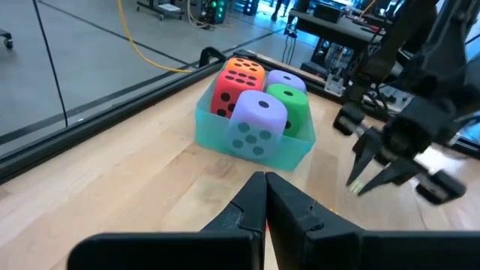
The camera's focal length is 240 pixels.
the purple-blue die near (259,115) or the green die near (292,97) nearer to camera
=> purple-blue die
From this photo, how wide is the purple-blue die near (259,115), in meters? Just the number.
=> 0.074
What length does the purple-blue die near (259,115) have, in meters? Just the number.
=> 0.106
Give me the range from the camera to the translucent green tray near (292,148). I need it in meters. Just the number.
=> 0.350
